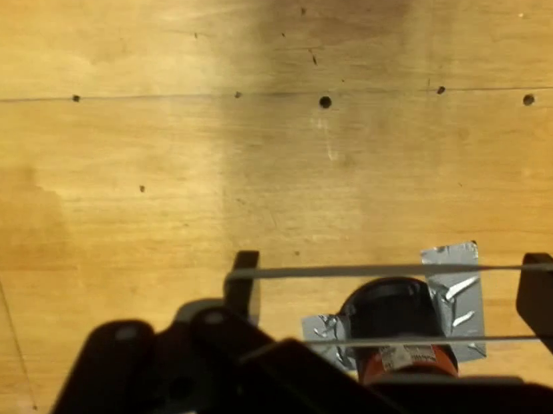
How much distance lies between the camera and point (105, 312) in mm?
463

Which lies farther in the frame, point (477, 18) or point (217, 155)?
point (217, 155)

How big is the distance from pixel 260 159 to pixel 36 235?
0.686ft

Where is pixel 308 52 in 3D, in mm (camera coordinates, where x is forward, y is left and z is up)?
(365, -24, 116)

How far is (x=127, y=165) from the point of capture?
40.7 cm

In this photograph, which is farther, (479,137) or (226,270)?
(226,270)

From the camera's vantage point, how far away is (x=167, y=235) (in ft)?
1.411

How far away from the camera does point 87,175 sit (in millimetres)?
413

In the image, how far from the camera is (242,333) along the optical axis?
110mm

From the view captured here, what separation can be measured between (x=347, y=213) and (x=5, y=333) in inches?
13.42

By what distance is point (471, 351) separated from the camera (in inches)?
17.98

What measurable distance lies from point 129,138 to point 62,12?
0.102m

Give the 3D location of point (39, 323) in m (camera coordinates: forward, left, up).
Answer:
(0.470, 0.221, -0.109)

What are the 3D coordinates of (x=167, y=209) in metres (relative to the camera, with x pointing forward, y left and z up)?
(0.421, 0.092, -0.002)

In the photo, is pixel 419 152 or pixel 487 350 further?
pixel 487 350

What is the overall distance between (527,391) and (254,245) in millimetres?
344

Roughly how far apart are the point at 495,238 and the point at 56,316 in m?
0.403

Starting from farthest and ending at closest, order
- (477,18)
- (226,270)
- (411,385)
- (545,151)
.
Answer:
(226,270) > (545,151) > (477,18) > (411,385)

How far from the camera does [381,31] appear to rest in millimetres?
356

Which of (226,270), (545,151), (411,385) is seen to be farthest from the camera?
(226,270)

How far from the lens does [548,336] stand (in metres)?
0.139

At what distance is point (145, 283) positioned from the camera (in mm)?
449

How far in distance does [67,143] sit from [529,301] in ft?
1.189
